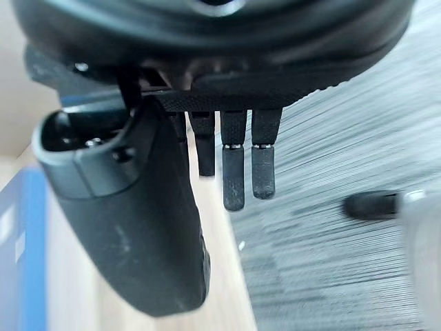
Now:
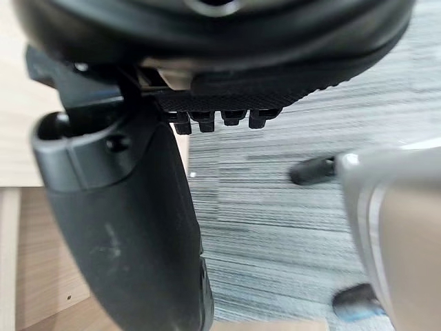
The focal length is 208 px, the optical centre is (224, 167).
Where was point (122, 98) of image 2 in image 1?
on the gripper
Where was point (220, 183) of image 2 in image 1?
[273, 248]
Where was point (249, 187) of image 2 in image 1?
[307, 245]
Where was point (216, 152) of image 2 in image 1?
[258, 216]
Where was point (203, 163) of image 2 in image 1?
[248, 230]
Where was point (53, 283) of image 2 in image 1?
out of view
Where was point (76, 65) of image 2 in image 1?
on the gripper
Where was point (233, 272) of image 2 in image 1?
out of view
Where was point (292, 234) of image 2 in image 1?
[378, 288]
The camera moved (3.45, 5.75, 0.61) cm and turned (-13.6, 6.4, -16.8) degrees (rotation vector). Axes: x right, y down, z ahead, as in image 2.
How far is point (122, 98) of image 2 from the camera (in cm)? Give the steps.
Match in image 1: it moves with the camera, so can't triangulate
Estimated depth ≈ 4.8 cm
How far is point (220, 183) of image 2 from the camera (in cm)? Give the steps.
Match in image 1: (273, 248)
Lens distortion: small
Corrected for the turn = (273, 248) rotated by (13.6, -6.4, 16.8) degrees = (230, 201)
Parallax in y = 201 − 183 = 18 px
Pixels from centre = 201 − 167 = 34 px
Depth = (focal length × move down − pixels from centre × move ahead) ÷ parallax = (208 × 5.75 − 34 × 0.61) ÷ 18 = (1196 − 20.74) ÷ 18 = 1175.26 ÷ 18 = 65.3 cm
